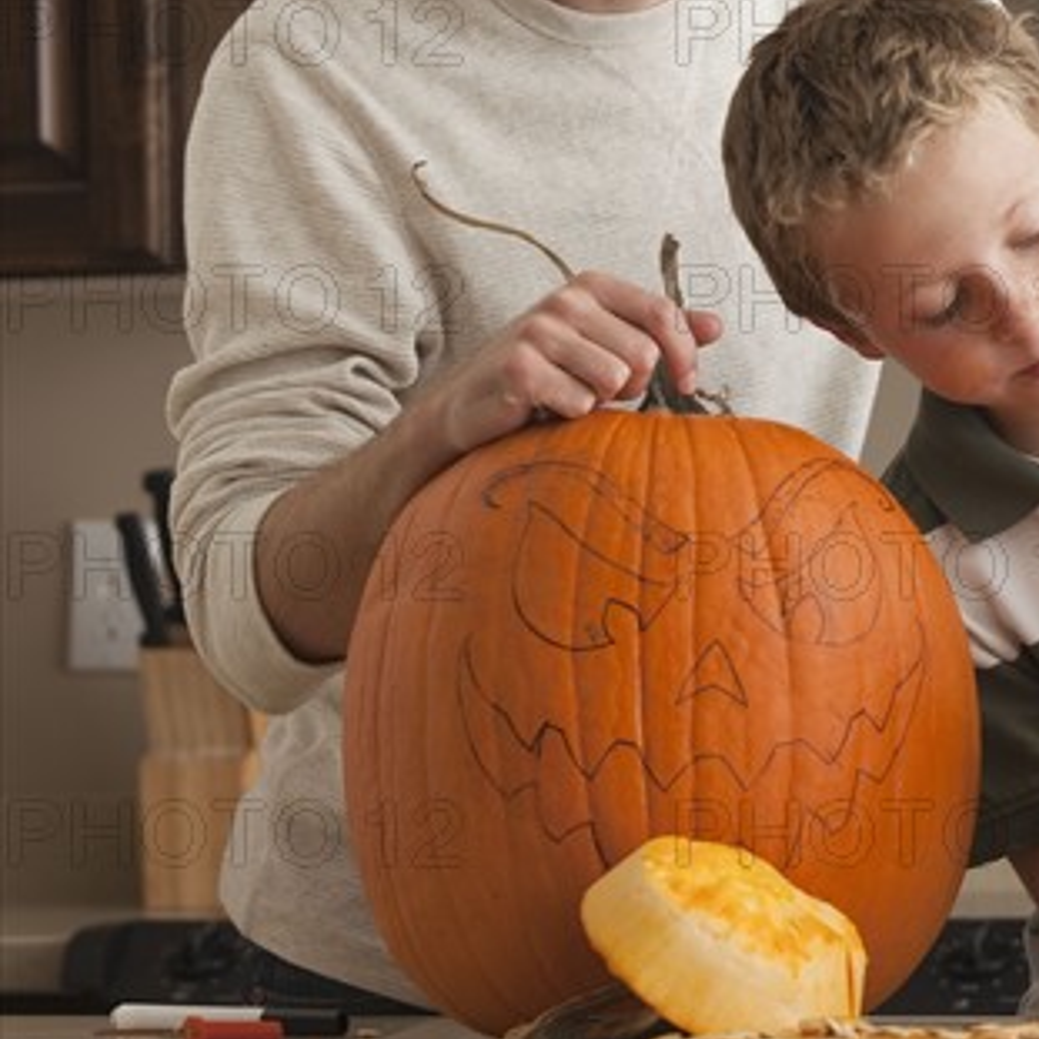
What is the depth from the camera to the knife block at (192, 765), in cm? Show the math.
Edge pixels: (189, 647), (189, 918)
Physical size across the line of sight ≈ 25.9 cm
Size in the image = 918 - 647 = 271 px
Focal length ≈ 5490 px
Distance = focal length · physical size / size in the image = 5490 · 25.9 / 271 = 524.7 cm
